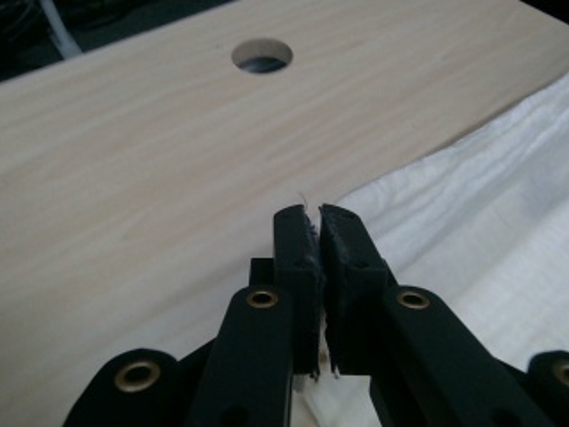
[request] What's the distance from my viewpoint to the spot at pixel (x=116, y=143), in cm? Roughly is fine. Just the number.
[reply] 25
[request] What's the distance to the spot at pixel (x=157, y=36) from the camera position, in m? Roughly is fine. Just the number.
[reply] 0.32
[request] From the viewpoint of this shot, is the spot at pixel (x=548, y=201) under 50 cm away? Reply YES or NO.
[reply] YES.
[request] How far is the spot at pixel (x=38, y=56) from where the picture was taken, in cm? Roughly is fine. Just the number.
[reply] 134
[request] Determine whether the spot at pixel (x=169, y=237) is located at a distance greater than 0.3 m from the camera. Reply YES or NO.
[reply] NO.
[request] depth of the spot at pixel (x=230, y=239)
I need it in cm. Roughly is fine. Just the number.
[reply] 22
